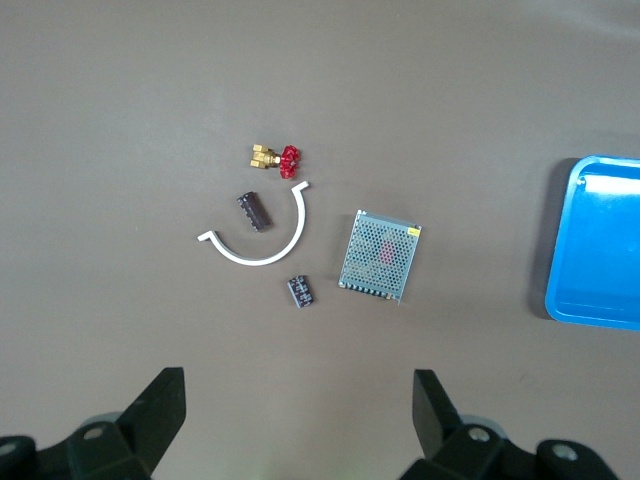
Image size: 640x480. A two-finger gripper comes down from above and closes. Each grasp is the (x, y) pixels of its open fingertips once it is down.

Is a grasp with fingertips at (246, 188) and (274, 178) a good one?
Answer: No

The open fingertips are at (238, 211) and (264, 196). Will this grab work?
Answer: Yes

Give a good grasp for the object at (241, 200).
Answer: [[244, 217], [267, 204]]

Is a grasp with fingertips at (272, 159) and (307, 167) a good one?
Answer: Yes

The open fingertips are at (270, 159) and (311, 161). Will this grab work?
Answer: Yes

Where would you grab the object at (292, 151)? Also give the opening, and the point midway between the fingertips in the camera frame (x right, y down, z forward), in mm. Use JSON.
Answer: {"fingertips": [[276, 160], [303, 166]], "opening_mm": 44, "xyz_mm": [-53, -128, 612]}

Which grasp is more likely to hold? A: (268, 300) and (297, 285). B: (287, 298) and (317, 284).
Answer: B

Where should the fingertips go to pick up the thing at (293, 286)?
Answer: [[288, 294], [314, 283]]

